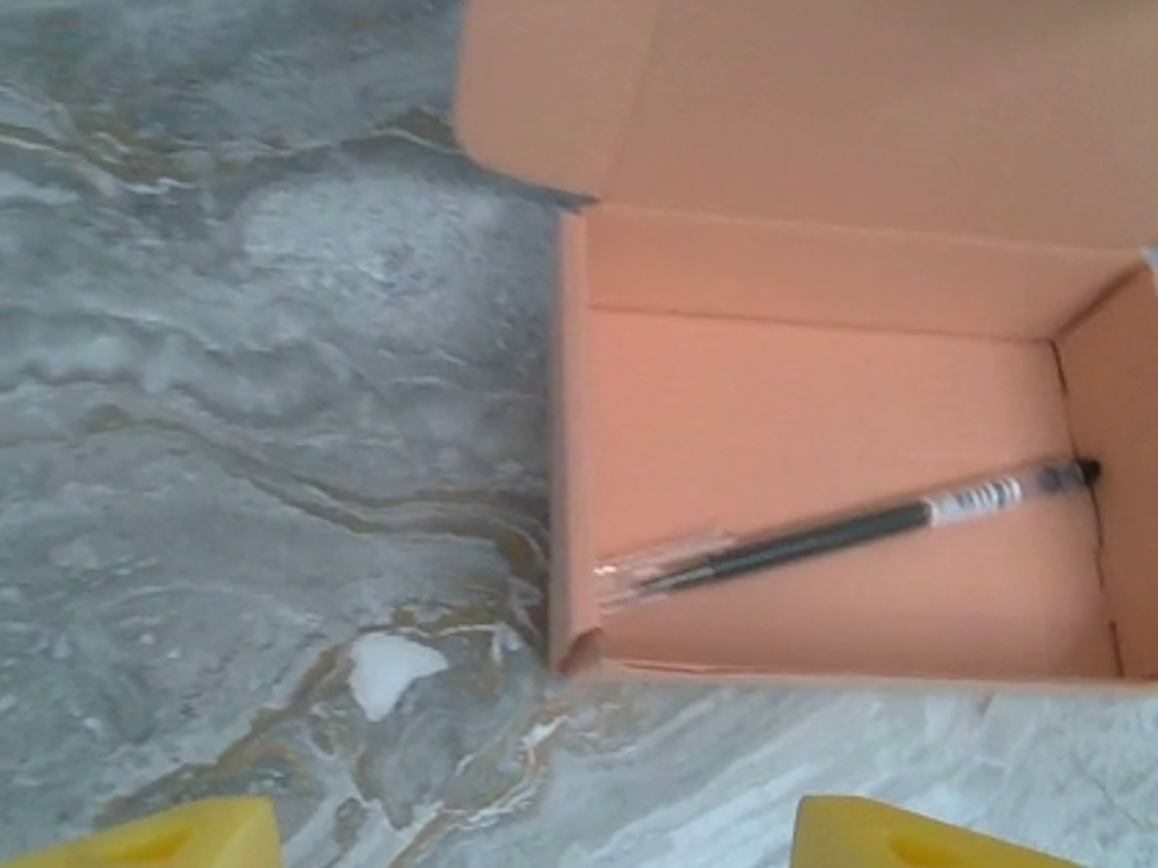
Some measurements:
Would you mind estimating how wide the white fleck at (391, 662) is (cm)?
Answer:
To fit around the white fleck at (391, 662), the fingers should spread 1.9 centimeters.
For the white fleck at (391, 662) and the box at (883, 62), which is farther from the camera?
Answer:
In this photo, of the white fleck at (391, 662) and the box at (883, 62), the more distant one is the white fleck.
